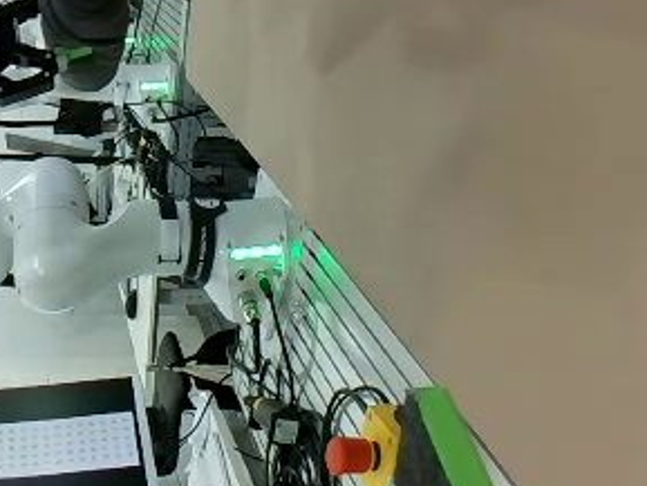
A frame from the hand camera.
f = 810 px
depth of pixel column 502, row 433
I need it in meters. 0.431 m
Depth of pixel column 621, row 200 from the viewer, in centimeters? 35.0 cm
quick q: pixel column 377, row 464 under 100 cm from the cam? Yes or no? yes
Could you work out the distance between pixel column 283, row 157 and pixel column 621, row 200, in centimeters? 47.4 cm
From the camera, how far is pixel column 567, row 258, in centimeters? 38.6 cm
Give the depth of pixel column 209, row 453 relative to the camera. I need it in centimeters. 152.3 cm
